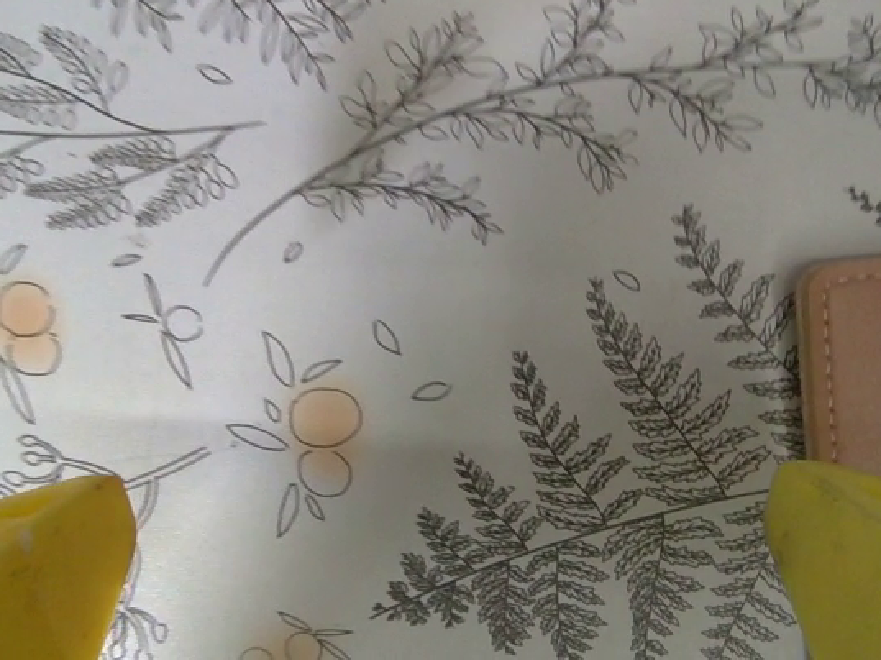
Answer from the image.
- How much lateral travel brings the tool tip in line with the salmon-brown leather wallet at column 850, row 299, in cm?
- Right by 7.0 centimeters.
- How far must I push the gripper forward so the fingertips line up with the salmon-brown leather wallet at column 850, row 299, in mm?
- 27 millimeters.
